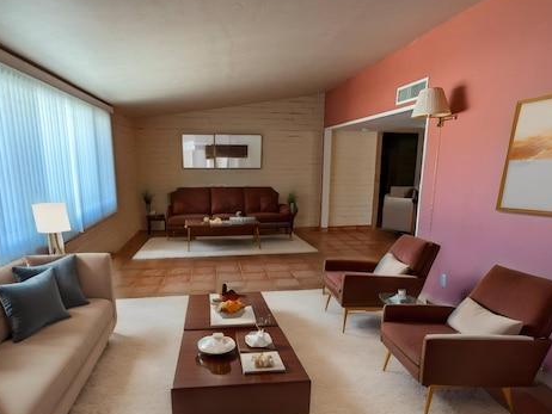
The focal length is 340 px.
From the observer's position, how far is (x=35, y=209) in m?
2.87

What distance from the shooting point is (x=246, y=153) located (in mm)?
7526

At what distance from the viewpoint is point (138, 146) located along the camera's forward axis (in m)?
7.21

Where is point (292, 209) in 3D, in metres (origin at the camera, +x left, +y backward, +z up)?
(-0.33, -7.25, -0.08)

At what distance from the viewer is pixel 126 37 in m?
2.90

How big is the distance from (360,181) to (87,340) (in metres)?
6.66

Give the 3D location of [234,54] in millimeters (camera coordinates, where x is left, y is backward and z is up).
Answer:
(471, -3911, 1687)

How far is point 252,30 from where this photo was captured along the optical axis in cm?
328

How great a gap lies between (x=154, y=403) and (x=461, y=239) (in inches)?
121

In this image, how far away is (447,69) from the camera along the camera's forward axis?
3654mm

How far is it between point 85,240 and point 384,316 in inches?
153

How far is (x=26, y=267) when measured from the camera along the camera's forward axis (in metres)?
2.38

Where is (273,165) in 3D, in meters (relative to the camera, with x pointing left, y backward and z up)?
(0.09, -7.72, 0.91)

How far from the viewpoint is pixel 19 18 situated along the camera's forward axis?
7.66 ft

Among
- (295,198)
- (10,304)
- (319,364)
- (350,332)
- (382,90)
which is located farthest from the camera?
(295,198)

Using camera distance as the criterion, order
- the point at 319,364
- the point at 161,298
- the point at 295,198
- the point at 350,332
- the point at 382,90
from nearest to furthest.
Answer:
the point at 319,364 < the point at 350,332 < the point at 161,298 < the point at 382,90 < the point at 295,198

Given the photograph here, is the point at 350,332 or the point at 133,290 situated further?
the point at 133,290

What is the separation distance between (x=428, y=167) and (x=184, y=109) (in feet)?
16.0

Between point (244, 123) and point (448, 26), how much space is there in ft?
14.9

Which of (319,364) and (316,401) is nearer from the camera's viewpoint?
(316,401)

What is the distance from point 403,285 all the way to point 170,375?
2083 millimetres

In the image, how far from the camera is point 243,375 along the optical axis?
1768mm
